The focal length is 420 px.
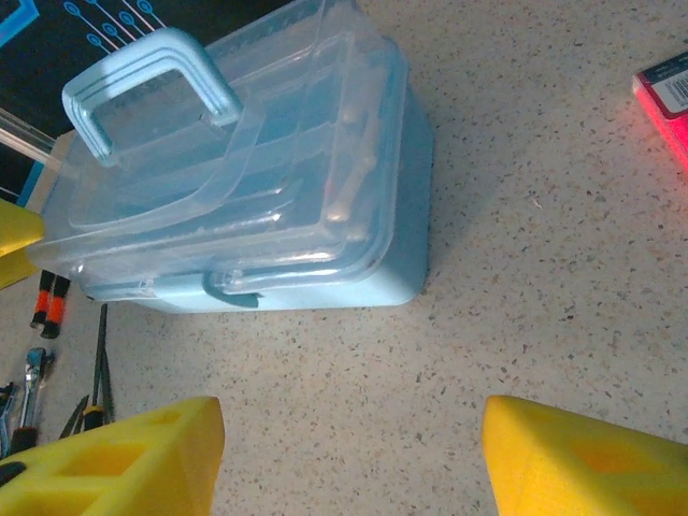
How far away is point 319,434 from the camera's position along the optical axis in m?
0.26

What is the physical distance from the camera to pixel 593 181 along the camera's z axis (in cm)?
23.4

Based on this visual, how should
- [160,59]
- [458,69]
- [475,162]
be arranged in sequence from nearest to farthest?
[160,59], [475,162], [458,69]

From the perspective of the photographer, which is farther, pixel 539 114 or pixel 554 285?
pixel 539 114

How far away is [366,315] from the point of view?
0.911 ft

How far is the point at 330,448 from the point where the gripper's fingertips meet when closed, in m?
0.18

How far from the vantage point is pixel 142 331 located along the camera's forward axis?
0.40 m

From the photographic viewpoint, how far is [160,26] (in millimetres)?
524

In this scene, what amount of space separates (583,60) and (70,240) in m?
0.35

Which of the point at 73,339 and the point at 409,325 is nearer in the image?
the point at 409,325

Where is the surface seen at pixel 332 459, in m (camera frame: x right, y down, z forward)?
(-0.008, 0.118, 0.251)

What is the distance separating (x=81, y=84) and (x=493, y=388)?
289 mm

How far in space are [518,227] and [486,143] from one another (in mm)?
68

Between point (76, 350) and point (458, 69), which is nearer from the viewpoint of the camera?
point (458, 69)

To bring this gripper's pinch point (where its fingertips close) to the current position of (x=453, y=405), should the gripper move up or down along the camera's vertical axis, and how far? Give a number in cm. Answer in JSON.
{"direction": "down", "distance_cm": 4.3}

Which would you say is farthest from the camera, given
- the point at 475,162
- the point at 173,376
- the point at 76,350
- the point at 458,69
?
the point at 76,350

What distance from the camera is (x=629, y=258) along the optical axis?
211mm

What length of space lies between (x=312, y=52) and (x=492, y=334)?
0.613 feet

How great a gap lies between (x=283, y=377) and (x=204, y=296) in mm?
82

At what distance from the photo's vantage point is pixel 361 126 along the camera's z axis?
21.6 centimetres

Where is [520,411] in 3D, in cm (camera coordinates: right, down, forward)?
(3.3, 2.8, 8.0)

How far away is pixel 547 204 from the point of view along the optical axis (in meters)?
0.24

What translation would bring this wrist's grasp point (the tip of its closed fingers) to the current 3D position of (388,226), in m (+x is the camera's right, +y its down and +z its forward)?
(0.020, -0.052, 0.115)

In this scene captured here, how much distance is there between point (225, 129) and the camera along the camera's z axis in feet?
0.77

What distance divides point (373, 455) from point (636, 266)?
0.564 ft

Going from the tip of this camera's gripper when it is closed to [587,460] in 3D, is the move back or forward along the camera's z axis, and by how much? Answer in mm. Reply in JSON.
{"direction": "back", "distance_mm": 22}

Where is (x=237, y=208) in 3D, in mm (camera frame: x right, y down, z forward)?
(-54, -27, 211)
